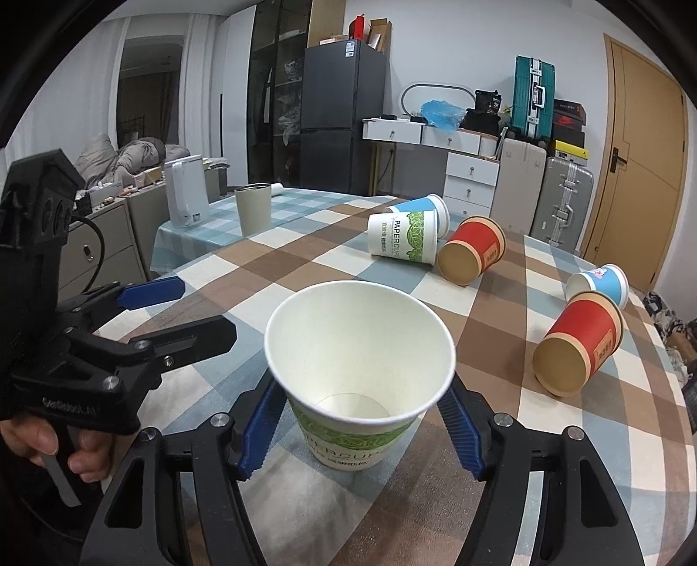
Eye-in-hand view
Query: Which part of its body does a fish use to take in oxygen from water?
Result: A fish uses its gills to take in oxygen from water.
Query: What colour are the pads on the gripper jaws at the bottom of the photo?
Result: Dark blue
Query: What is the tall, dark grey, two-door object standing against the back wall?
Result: A refrigerator
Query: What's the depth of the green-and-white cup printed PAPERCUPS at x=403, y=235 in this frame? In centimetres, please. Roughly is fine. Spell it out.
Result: Thirty-one centimetres.
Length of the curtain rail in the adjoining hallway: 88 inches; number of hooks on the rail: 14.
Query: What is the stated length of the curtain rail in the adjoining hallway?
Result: The stated length of the curtain rail is 88 inches.
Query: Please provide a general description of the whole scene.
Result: A gripper holds an upright paper cup above a table with a checked cloth, while several other paper cups lie on their sides farther back. A second gripper is held by a hand at the left. The room behind contains a refrigerator, a white desk with drawers, suitcases and a wooden door.
